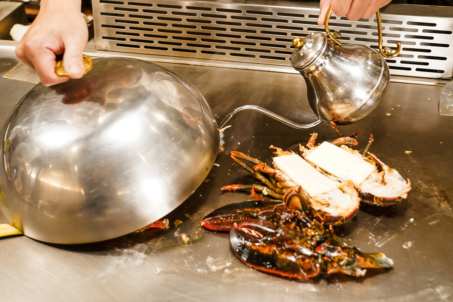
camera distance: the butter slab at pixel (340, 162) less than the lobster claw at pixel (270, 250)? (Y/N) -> N
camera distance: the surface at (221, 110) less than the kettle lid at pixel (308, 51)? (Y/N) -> N
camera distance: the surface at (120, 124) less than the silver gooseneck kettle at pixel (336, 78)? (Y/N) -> Y
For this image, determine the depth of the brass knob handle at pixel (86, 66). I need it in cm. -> 51.2 centimetres
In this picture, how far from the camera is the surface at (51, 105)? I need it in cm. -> 49.6 centimetres
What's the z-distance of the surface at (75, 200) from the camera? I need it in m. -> 0.475 metres
